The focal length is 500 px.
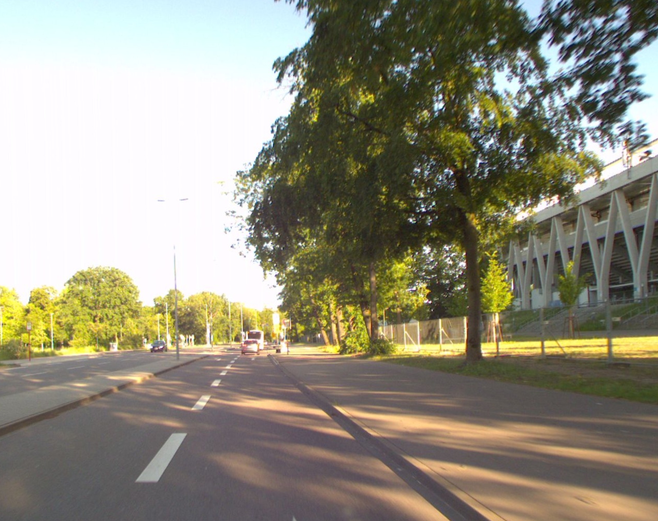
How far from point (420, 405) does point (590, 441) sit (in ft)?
12.4

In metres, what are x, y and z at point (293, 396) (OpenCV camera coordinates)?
(-0.98, 3.55, 13.02)

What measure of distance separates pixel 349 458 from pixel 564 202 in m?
15.2

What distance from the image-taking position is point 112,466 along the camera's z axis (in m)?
5.44

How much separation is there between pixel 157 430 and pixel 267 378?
456 inches

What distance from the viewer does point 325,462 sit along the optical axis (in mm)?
6041

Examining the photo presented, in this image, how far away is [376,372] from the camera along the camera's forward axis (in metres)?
18.6

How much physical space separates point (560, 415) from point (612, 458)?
2.58 meters

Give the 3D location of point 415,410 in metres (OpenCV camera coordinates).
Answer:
(1.52, 2.73, 9.37)

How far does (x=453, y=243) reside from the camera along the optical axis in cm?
2172

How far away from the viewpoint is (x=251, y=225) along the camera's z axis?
1642 cm

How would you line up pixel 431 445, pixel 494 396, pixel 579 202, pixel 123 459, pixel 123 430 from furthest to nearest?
pixel 579 202
pixel 494 396
pixel 123 430
pixel 431 445
pixel 123 459

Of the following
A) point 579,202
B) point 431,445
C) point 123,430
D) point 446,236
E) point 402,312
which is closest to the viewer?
point 431,445

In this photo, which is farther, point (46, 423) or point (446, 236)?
point (446, 236)

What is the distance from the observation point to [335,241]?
2102 cm

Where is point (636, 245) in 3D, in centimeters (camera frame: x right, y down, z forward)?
(4224, -127, 8180)

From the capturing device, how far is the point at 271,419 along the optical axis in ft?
30.6

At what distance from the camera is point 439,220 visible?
2019cm

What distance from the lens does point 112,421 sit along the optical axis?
28.4ft

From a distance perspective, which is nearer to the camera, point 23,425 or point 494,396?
point 23,425

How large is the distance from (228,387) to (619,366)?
11.2 m

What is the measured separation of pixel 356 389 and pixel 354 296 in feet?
61.4
